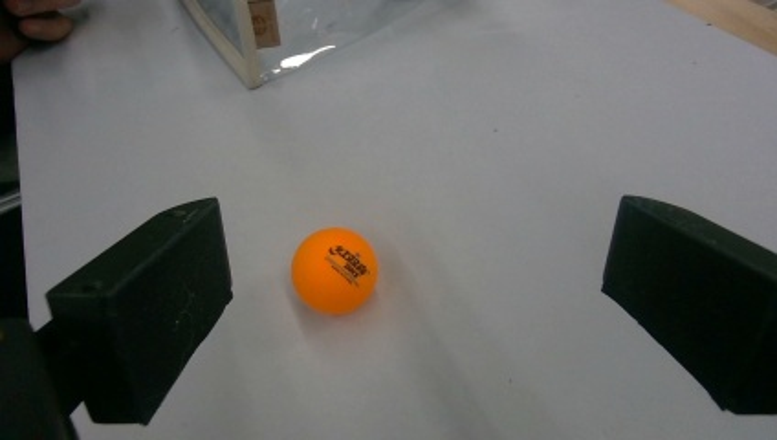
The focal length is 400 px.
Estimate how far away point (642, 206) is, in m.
0.08
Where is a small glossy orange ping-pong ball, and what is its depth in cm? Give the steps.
Pixel: (336, 261)
Endpoints: (303, 302), (364, 241)
Size in pixels = sqrt((364 - 303)**2 + (302 - 241)**2) = 86 px
Real size ~ 3.8 cm
Depth = focal length * real size / size in pixels = 400 * 3.8 / 86 = 17.7 cm
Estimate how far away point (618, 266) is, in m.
0.09
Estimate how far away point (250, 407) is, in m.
0.17
